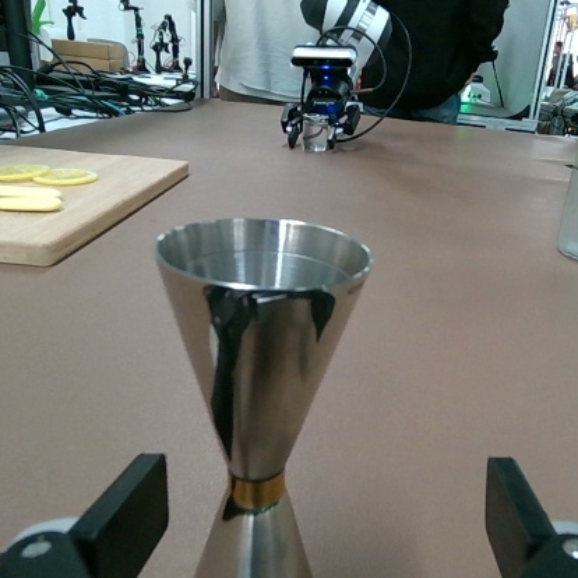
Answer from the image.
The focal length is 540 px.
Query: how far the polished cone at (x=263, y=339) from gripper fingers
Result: About 7.6 centimetres.
